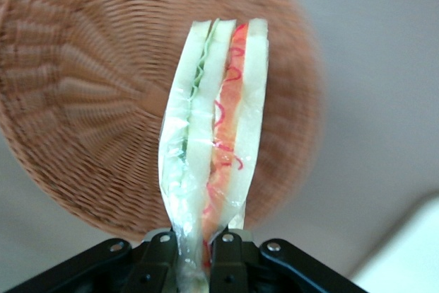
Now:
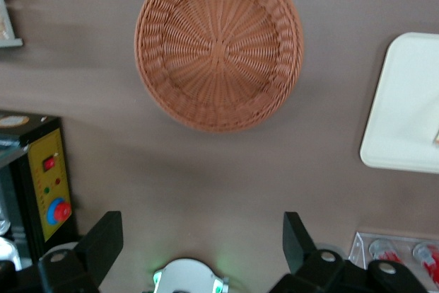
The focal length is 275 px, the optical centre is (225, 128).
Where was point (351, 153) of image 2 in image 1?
out of view
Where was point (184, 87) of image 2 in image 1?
[80, 130]
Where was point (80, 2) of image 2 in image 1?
out of view
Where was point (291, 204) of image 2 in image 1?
out of view
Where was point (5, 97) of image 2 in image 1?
out of view
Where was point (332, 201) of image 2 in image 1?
out of view
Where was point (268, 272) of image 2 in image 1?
out of view
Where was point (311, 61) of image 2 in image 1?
[304, 175]
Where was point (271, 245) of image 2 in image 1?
out of view
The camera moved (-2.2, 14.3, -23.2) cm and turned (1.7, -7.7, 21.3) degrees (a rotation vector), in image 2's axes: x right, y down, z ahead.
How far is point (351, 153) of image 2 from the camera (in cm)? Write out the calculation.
Same point in image 1: out of view, so can't triangulate
Depth by eye ≈ 57.8 cm
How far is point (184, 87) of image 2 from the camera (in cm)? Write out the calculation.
Same point in image 1: (80, 130)
Lens distortion: small
With the camera's turn undone = (80, 130) rotated by (-1.7, 7.7, -21.3) degrees = (135, 181)
Disparity in y = 181 - 87 = 94 px
Pixels from centre = 181 - 128 = 53 px
Depth = (focal length * move down - pixels from centre * move ahead) / disparity = (275 * 14.3 - 53 * (-23.2)) / 94 = (3932.5 - (-1229.6)) / 94 = 5162.1 / 94 = 54.9 cm
